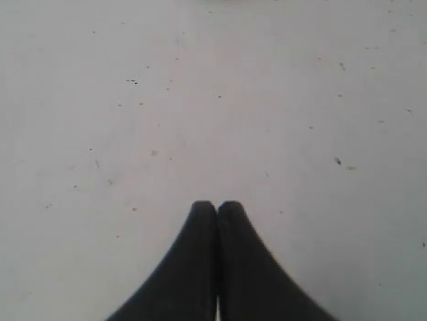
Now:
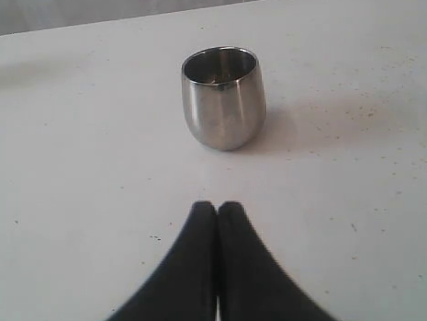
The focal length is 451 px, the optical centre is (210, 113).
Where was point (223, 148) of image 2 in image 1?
out of view
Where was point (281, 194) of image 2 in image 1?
[266, 36]
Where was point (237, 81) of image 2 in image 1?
out of view
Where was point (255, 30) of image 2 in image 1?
out of view
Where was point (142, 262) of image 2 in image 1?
[118, 105]
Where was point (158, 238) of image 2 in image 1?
[134, 82]
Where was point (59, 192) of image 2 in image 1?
[22, 37]
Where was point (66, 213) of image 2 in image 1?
[32, 59]
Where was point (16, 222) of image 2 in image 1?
out of view
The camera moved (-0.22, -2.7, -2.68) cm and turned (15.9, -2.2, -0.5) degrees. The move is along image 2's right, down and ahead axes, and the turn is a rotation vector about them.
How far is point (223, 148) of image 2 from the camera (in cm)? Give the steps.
In image 1: out of view, so can't triangulate
Depth by eye ≈ 39.0 cm
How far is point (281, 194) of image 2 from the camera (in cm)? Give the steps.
In image 1: (266, 36)
Lens distortion: small
Corrected for the turn = (266, 36) rotated by (-15.9, 2.2, 0.5) degrees = (283, 163)
Shift in y = 163 − 194 = -31 px
Pixels from centre = 163 − 113 = 50 px
Depth = (focal length × move down − pixels from centre × move ahead) / shift = (451 × (-2.7) − 50 × (-2.68)) / (-31) = (-1217.7 − (-134)) / (-31) = -1083.7 / (-31) = 35.0 cm
